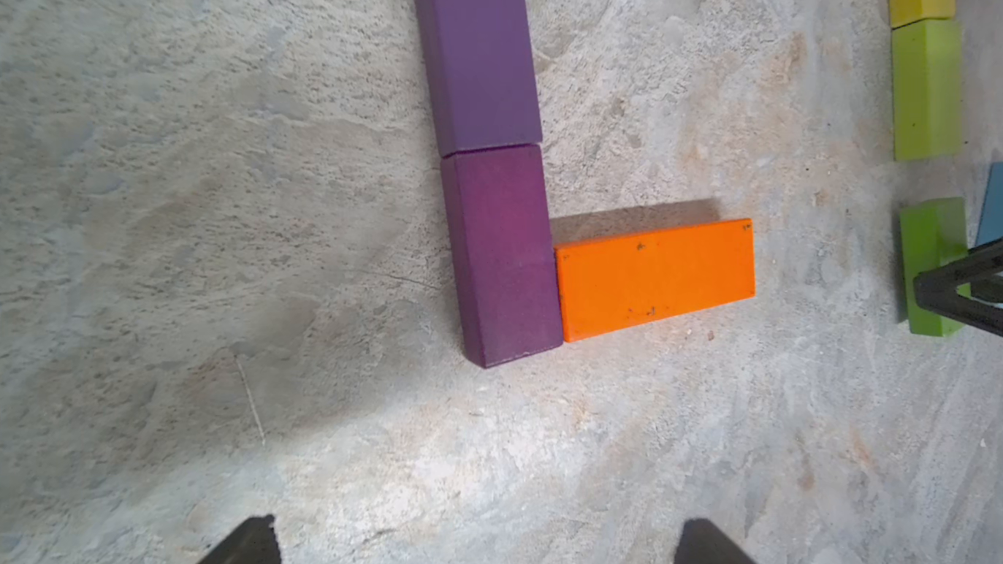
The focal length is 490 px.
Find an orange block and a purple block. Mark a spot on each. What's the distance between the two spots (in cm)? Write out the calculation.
Orange block: pixel (649, 277), depth ≈ 16.3 cm
Purple block: pixel (493, 183), depth ≈ 13.9 cm
Difference across the image ≈ 5.8 cm
Depth difference = 16.3 − 13.9 = 2.4 cm
Straight-line distance = √(difference across the image² + depth difference²) = √(5.8² + 2.4²) = 6.3 cm
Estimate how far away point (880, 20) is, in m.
0.233
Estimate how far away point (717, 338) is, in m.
0.196
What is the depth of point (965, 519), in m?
0.287
